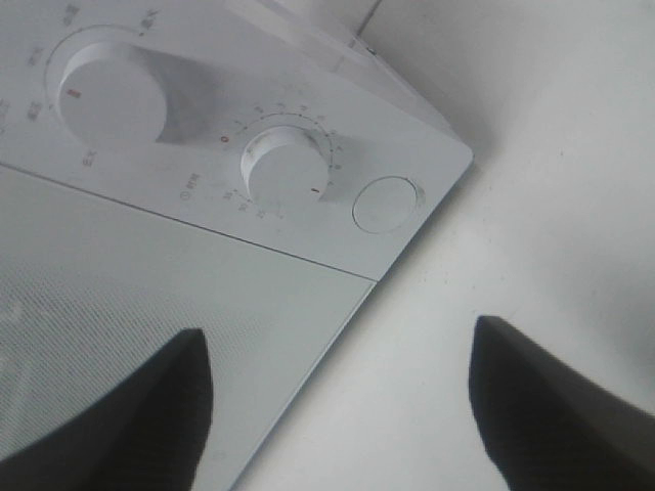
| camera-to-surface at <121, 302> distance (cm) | 25.0 |
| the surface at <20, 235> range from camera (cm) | 21.9 |
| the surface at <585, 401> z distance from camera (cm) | 8.6 |
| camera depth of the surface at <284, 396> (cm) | 32.4 |
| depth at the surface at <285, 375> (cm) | 31.4 |
